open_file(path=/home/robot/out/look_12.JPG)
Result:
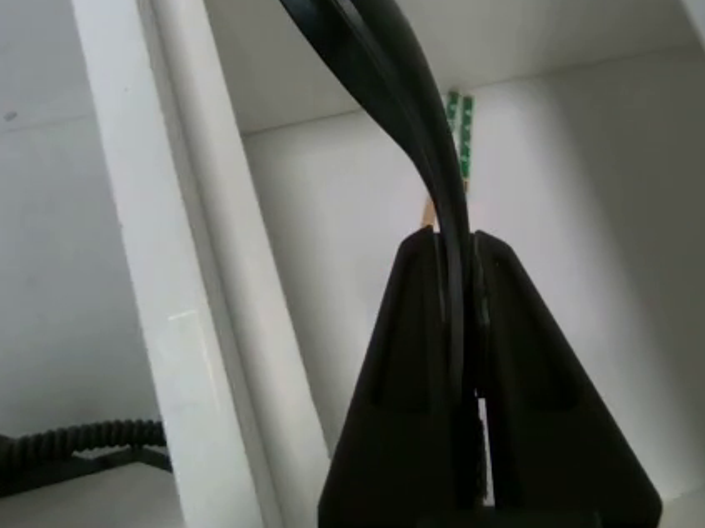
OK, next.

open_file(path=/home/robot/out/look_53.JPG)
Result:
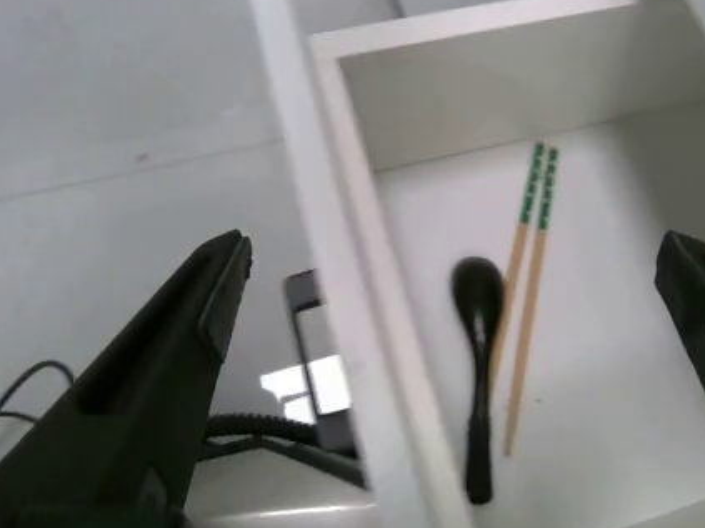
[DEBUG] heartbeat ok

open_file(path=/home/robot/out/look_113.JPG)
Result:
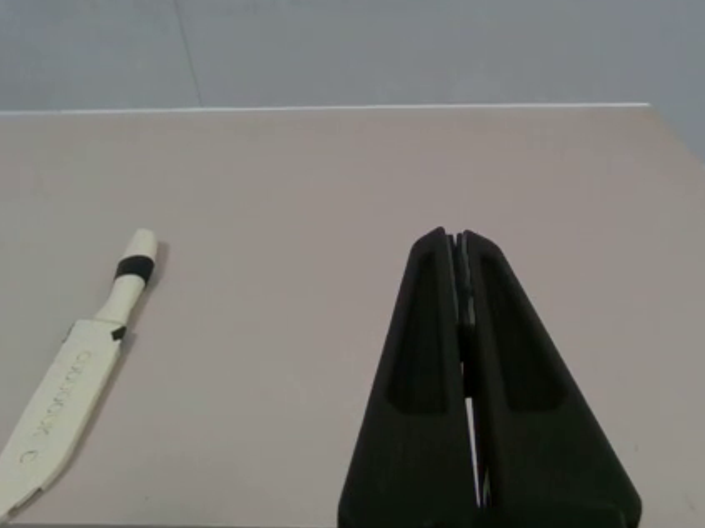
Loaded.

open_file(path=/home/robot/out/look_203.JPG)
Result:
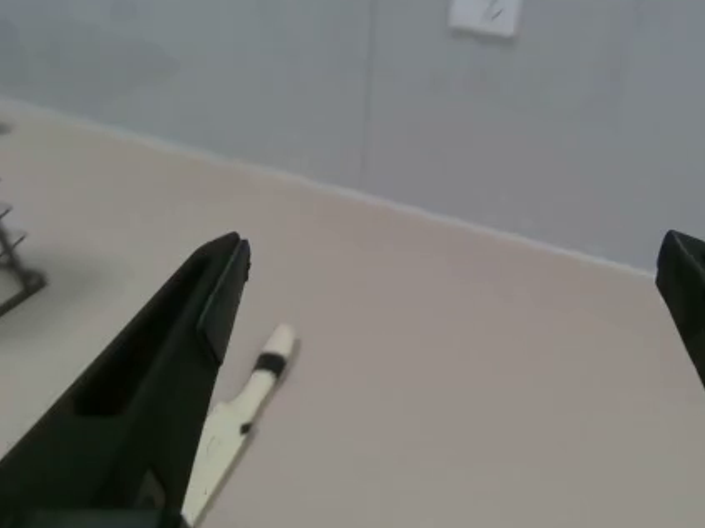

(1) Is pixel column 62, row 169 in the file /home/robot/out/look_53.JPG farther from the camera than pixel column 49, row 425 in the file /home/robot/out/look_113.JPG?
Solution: yes
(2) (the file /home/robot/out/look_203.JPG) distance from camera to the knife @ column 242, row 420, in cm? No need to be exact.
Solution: 45
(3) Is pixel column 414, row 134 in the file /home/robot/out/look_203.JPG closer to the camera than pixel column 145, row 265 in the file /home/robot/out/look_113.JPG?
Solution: no
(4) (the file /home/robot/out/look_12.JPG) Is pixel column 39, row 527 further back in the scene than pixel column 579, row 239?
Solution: yes
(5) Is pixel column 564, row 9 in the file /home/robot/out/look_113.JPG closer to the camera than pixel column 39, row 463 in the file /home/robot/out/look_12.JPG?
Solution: no
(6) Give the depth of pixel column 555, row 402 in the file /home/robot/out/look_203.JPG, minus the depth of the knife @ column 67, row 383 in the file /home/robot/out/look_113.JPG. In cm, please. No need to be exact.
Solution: 10
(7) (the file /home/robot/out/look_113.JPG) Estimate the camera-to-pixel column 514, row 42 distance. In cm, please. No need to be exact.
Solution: 67
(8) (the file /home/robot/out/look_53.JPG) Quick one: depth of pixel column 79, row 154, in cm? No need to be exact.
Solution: 78
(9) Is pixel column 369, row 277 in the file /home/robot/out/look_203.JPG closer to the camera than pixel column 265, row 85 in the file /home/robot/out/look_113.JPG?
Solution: yes
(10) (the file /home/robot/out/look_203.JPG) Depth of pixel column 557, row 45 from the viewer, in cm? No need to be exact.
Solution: 59
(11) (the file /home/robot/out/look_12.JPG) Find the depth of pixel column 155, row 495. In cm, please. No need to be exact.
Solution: 43
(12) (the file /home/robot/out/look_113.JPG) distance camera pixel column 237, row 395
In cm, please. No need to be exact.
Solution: 34
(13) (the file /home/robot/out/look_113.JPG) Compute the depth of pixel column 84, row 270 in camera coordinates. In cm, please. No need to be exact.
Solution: 44
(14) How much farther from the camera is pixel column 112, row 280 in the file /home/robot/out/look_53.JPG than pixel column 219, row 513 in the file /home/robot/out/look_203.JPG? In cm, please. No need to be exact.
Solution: 34
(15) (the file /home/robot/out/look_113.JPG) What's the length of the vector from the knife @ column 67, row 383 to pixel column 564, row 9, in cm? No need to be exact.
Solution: 64
